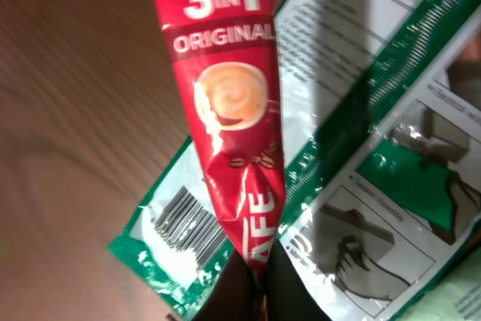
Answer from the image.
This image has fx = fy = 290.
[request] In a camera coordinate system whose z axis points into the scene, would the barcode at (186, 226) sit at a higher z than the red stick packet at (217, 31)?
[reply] Yes
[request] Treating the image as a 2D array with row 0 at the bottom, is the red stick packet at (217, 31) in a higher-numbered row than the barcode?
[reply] Yes
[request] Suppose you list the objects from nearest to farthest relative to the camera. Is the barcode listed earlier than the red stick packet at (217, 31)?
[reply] No
